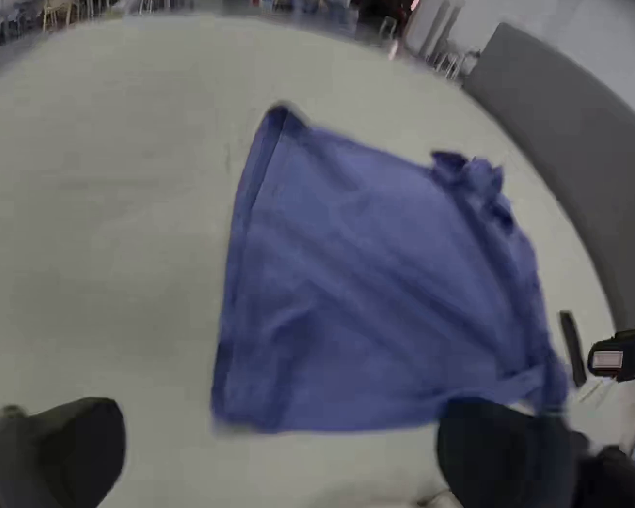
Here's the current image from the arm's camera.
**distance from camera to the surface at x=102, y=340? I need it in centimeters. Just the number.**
17.0

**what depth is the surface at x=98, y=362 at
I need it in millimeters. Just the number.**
159

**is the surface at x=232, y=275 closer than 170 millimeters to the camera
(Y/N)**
N

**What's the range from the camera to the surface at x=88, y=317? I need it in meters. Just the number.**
0.174

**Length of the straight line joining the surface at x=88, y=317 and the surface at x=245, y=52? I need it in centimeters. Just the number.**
76.3

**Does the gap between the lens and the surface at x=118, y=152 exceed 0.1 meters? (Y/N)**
Y

